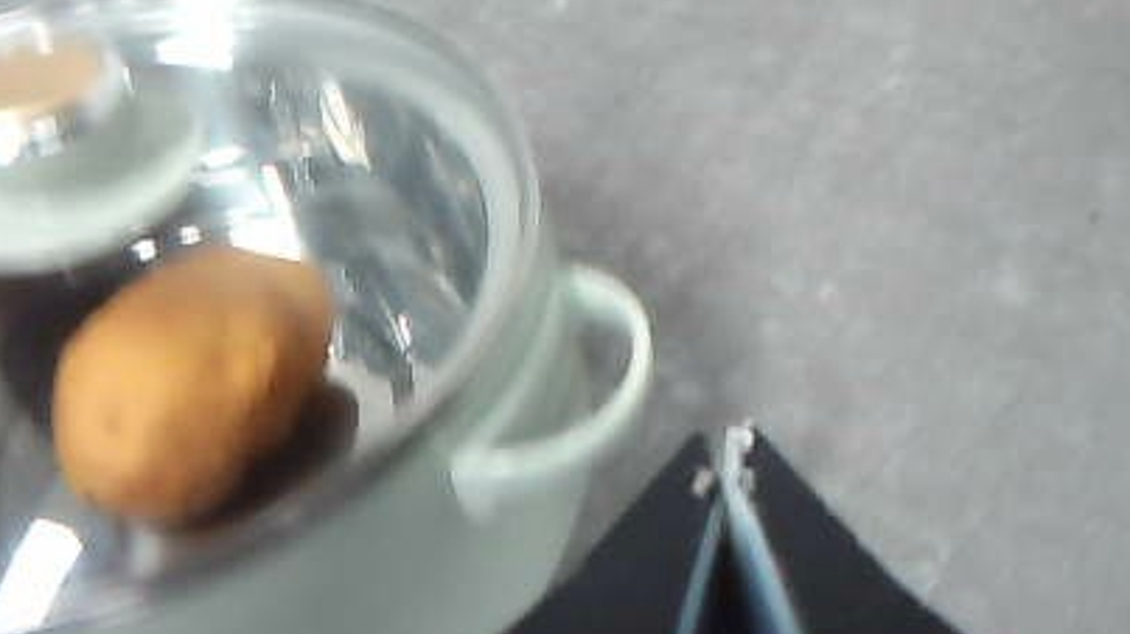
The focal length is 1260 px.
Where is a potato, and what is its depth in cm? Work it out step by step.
Pixel: (189, 382)
Edge pixels: (112, 297), (271, 456)
Size in the image = √((271 - 112)² + (456 - 297)²) = 225 px
Real size ≈ 6.6 cm
Depth = focal length × real size / size in the image = 1260 × 6.6 / 225 = 37.0 cm
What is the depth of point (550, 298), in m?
0.353
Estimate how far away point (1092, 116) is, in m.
0.587
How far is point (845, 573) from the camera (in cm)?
9.7
